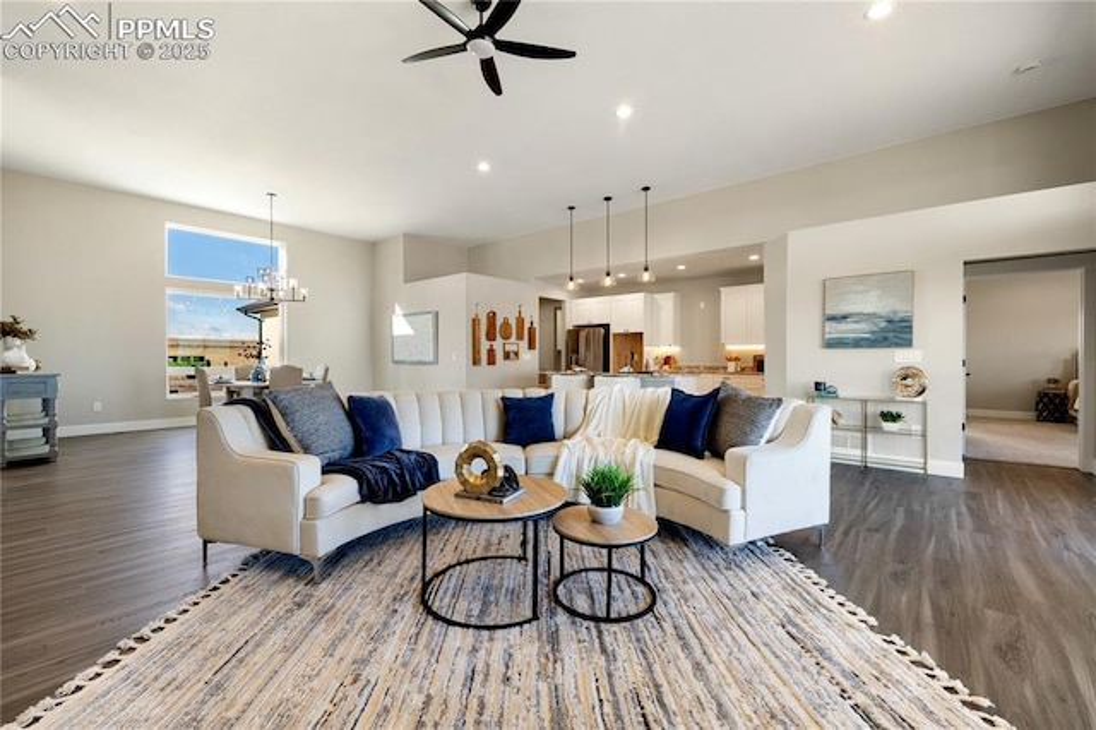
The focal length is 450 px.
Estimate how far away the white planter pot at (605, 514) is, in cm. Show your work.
Edge pixels: (588, 514), (623, 515)
Actual size ≈ 16.8 cm
Size in the image = √((623 - 588)² + (515 - 514)²) = 35 px
Distance from the camera = focal length · actual size / size in the image = 450 · 16.8 / 35 = 216.0 cm
